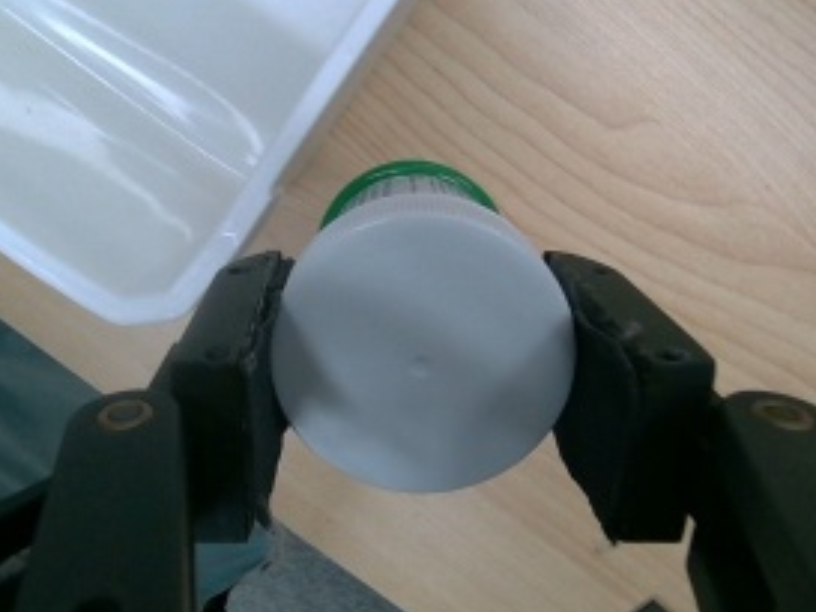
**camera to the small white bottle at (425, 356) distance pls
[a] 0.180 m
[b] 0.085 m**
b

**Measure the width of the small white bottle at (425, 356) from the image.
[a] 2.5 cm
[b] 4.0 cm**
b

